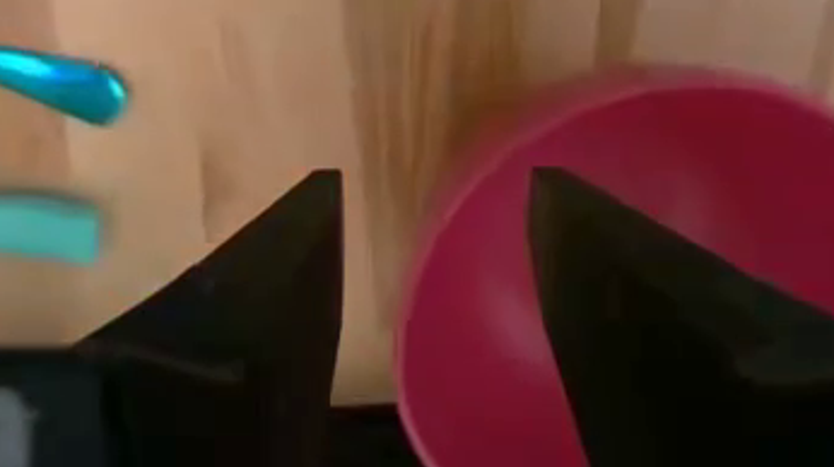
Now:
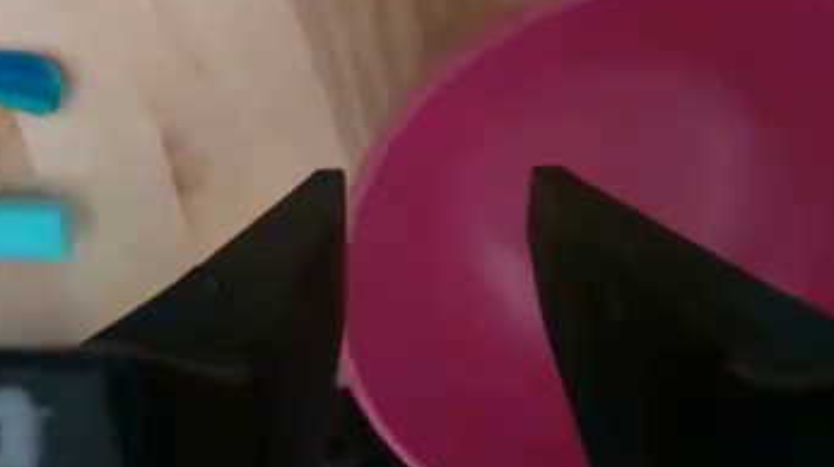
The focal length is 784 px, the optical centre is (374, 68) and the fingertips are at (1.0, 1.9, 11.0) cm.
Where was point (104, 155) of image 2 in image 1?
[143, 169]
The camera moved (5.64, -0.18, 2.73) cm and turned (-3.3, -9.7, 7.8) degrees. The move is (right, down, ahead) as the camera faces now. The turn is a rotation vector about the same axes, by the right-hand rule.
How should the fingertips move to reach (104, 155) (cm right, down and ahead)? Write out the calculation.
Same point in image 1: (143, 169)
Lens distortion: small
With the camera's turn undone = (143, 169) rotated by (3.3, 9.7, -7.8) degrees = (294, 141)
Shift in x = 294 - 104 = 190 px
Pixels from centre = 294 - 374 = -80 px
Depth = (focal length · move right - pixels from centre · move ahead) / shift = (784 · 5.64 - (-80) · 2.73) / 190 = (4421.76 - (-218.4)) / 190 = 4640.16 / 190 = 24.4 cm
Right of the camera = (x - centre x) · depth / focal length = (104 - 374) · 24.4 / 784 = -8.4 cm
Down from the camera = (y - centre y) · depth / focal length = (155 - 68) · 24.4 / 784 = 2.7 cm
Offset = (right, down, depth) - fingertips = (-8.4, 2.7, 24.4) - (1.0, 1.9, 11.0) = (-9.4, 0.8, 13.4) cm
Between the fingers? no
